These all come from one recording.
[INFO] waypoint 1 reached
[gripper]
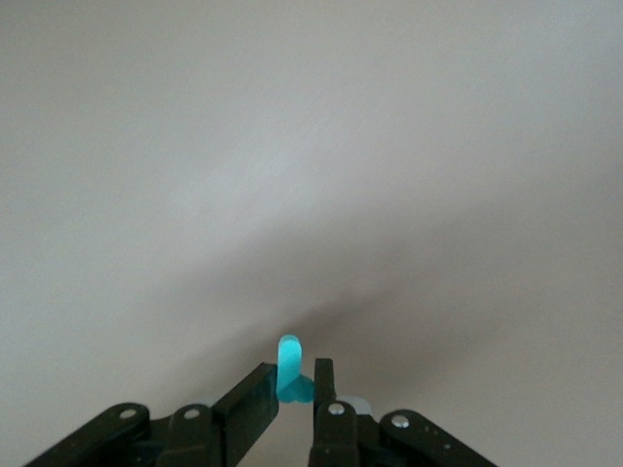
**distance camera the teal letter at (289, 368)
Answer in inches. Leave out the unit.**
6.0

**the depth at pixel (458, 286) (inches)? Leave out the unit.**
10.1

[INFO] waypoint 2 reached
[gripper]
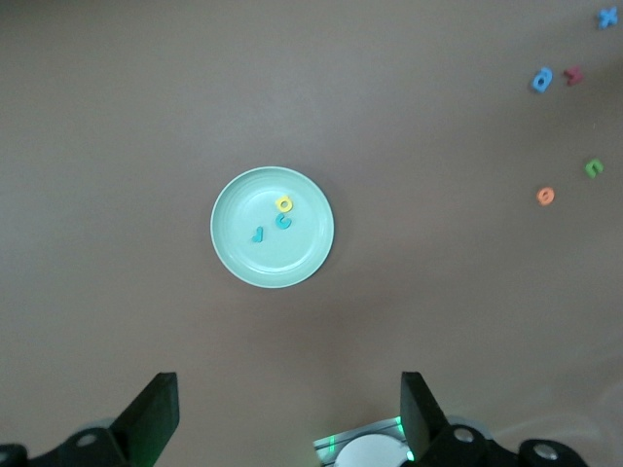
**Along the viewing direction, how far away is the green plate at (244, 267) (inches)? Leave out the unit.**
24.5

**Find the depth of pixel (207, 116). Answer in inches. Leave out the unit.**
23.6

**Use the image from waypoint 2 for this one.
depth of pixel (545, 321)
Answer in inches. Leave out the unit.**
26.1

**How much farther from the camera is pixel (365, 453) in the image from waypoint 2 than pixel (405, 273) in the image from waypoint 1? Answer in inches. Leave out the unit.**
15.9

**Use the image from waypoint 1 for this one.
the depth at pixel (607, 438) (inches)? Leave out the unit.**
10.6

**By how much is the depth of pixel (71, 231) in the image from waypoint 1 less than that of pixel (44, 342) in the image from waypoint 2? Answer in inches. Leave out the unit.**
16.8

